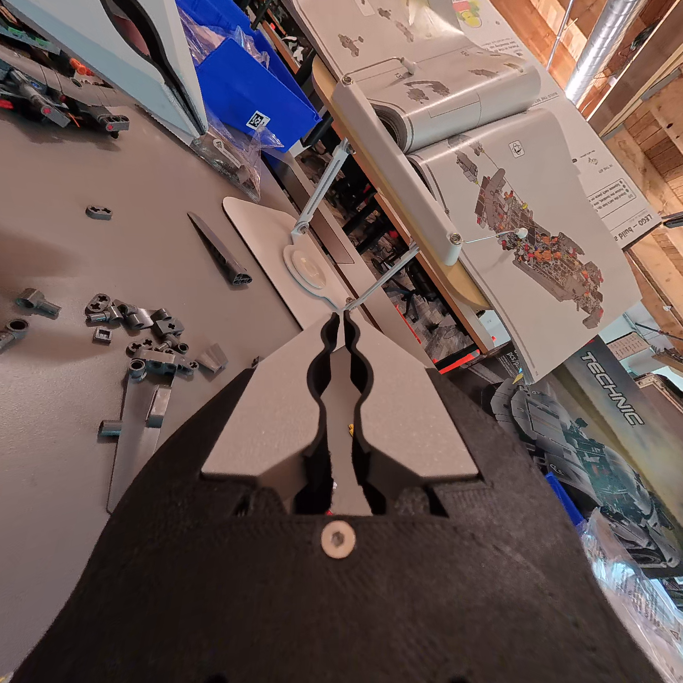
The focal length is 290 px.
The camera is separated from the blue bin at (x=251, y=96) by 44.0 cm.
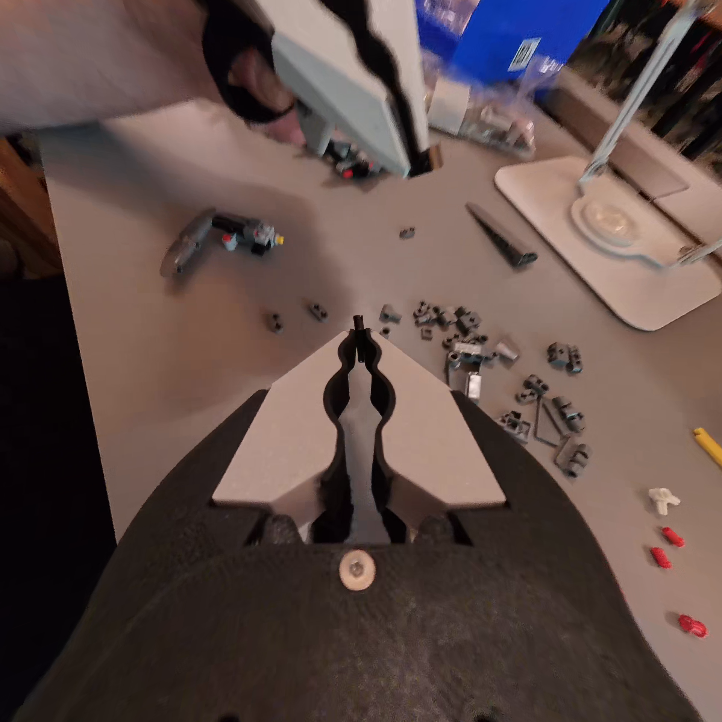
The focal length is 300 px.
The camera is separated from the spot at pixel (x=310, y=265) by 23.5 cm.
